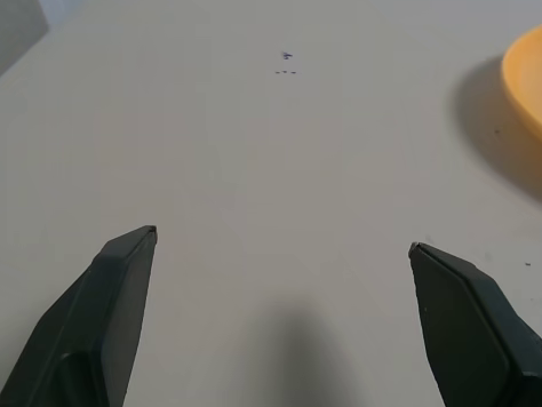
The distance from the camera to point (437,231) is 0.19 meters.
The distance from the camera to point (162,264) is 0.20 meters.
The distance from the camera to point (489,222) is 0.19 meters.
